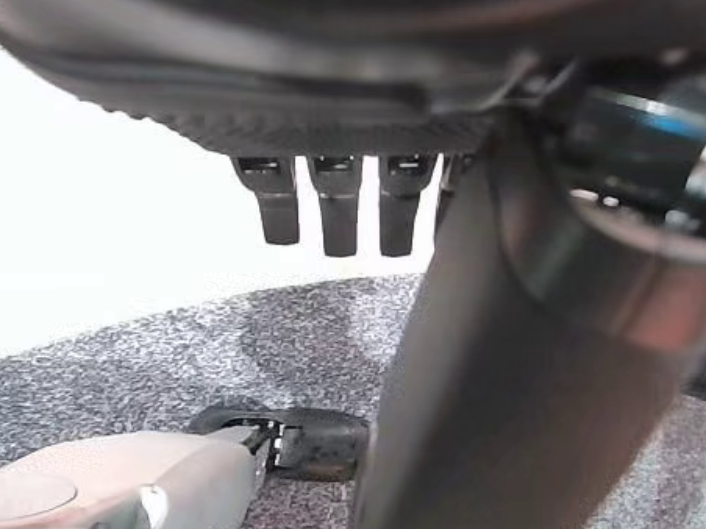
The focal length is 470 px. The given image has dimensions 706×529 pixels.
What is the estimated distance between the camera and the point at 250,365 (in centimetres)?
48.4

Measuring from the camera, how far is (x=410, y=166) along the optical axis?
0.456 feet

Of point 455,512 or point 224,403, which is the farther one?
point 224,403

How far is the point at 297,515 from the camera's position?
1.520 feet

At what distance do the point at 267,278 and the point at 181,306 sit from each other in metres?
0.090

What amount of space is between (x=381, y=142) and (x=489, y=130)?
0.068 ft

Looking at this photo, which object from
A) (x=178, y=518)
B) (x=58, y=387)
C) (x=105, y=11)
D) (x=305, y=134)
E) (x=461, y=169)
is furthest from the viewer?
(x=58, y=387)

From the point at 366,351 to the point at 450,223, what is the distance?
446mm

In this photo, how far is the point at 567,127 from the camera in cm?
5.8

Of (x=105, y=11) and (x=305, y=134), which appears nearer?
(x=105, y=11)

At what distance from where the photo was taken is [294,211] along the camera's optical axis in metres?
0.166

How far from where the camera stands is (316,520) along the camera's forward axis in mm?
464

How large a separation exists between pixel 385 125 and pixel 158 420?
47.1cm

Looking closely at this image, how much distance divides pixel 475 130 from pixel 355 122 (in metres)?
0.018

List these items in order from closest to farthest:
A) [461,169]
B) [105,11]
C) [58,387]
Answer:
[105,11] < [461,169] < [58,387]

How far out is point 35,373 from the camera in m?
0.466

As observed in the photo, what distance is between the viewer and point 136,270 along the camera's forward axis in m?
0.497

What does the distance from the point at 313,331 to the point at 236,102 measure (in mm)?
444

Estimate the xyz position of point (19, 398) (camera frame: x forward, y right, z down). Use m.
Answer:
(0.460, -0.312, 0.126)

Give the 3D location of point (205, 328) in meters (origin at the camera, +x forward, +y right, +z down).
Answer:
(0.488, -0.149, 0.065)

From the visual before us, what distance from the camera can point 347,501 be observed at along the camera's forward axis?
1.537 ft

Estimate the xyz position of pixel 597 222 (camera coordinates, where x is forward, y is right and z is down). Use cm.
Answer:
(4.7, 2.5, -0.4)

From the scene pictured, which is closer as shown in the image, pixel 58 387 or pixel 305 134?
pixel 305 134
